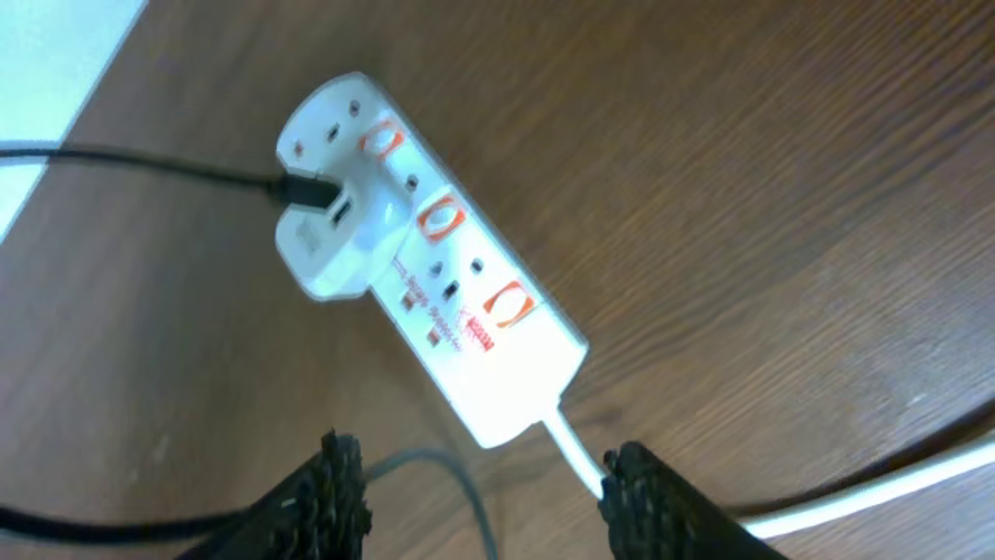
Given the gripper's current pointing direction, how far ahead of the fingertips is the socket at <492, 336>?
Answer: 13.1 centimetres ahead.
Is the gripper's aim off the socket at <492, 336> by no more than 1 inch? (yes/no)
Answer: no
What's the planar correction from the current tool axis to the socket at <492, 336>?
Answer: It's 0.1 centimetres left and 5.1 centimetres down in the gripper's frame.
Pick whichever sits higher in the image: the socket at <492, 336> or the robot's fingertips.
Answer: In the image, the socket at <492, 336> appears higher than the robot's fingertips.
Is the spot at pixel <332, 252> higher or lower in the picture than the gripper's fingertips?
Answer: The spot at pixel <332, 252> is higher in the picture.
